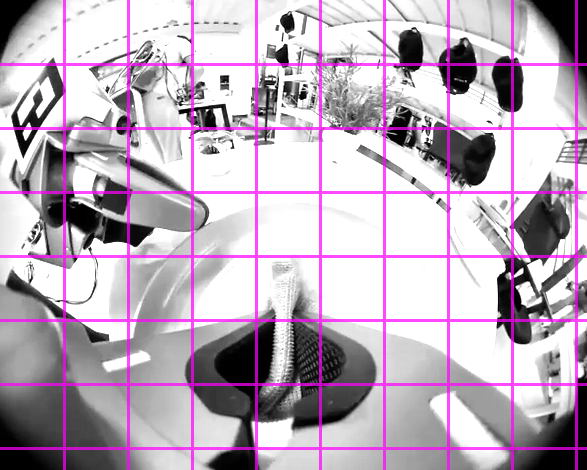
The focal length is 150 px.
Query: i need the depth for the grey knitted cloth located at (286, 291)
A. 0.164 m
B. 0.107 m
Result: B.
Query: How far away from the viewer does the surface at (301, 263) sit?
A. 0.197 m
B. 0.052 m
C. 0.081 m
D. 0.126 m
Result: D.
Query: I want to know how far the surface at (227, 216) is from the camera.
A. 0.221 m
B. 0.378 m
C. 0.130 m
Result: C.
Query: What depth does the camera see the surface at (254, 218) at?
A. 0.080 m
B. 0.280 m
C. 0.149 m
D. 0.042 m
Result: C.
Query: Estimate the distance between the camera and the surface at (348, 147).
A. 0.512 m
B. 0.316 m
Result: B.
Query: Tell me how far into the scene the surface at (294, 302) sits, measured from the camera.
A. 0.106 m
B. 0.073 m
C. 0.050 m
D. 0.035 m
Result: A.
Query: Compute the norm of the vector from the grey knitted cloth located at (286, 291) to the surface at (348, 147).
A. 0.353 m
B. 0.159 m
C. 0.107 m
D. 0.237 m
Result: A.
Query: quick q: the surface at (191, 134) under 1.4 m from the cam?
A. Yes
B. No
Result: B.
